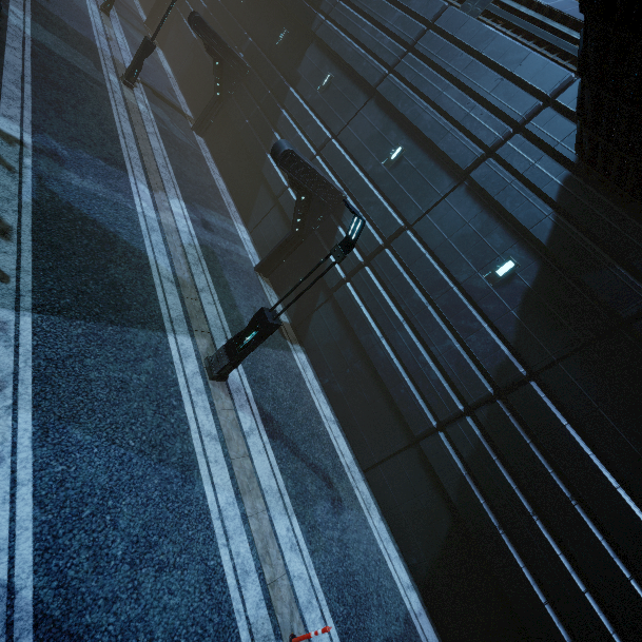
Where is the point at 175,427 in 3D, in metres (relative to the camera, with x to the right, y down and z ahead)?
(-3.15, 2.30, 7.31)

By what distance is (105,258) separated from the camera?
347 inches

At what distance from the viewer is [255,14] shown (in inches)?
789

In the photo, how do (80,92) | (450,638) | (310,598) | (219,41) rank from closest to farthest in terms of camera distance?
(310,598), (450,638), (80,92), (219,41)

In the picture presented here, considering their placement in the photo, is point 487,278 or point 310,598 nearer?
point 310,598

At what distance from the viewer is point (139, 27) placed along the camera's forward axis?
26.7 metres

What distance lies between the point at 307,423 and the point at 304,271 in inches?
252

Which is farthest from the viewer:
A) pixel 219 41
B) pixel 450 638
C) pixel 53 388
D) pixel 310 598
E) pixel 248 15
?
pixel 248 15

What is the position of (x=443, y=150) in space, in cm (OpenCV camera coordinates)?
(411, -575, 1128)

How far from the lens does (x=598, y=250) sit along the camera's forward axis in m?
8.44

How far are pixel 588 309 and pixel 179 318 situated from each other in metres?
10.7

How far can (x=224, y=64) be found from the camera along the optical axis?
716 inches

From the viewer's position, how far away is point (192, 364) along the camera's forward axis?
28.8 feet

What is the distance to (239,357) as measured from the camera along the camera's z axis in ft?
28.3

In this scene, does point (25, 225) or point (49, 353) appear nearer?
point (49, 353)

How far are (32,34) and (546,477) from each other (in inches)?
929

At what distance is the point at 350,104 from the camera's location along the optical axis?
14.3 metres

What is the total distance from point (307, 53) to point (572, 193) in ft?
47.9

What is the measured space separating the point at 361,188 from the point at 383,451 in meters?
9.60

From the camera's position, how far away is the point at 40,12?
15.2 m

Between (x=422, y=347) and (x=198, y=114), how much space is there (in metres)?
21.6

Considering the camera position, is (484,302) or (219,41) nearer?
(484,302)

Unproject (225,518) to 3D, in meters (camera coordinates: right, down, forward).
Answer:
(-1.95, 3.98, 6.89)
